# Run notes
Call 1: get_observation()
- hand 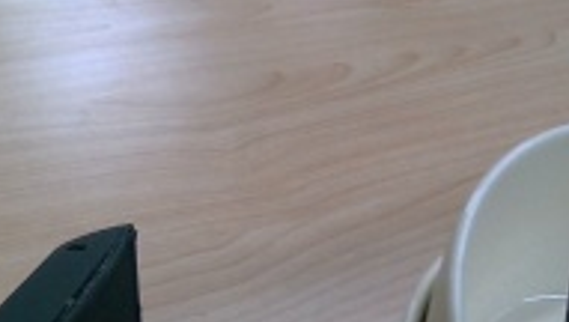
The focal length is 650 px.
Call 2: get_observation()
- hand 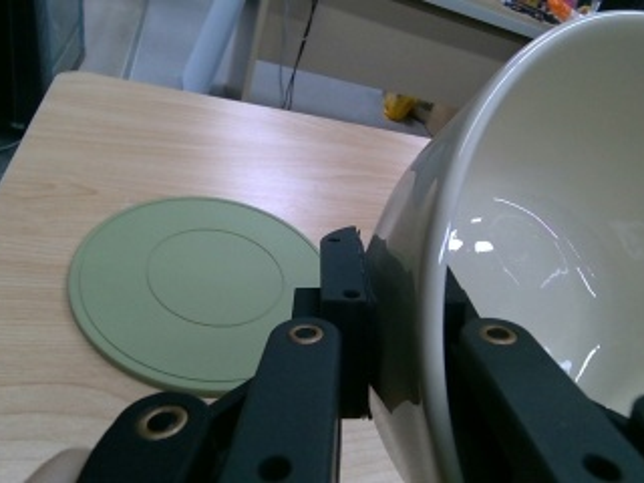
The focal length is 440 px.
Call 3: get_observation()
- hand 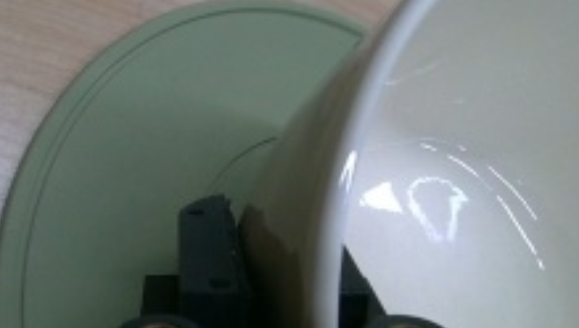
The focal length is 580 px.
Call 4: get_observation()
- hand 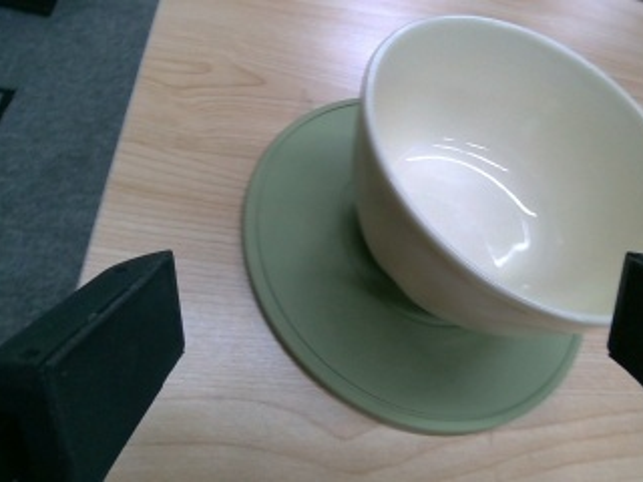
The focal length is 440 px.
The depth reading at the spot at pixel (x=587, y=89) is 17cm.
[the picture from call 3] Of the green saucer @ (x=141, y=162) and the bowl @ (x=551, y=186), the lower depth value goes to the green saucer.
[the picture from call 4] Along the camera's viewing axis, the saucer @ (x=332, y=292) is 17cm out.
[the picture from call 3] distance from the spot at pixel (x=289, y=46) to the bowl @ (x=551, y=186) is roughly 9cm
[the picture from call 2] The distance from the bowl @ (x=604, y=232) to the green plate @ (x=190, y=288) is 21cm.
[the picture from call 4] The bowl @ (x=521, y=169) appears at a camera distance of 18cm.
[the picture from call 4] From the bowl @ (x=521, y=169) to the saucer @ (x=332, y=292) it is 10cm.
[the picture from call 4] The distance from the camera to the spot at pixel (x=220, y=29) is 22cm.
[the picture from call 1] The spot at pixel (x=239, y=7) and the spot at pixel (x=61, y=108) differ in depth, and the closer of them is the spot at pixel (x=61, y=108).
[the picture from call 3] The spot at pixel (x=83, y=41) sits 13cm from the camera.
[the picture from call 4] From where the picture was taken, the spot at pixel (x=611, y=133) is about 16cm away.
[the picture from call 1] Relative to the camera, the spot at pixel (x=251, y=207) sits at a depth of 28cm.
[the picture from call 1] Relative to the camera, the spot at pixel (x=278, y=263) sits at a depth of 26cm.
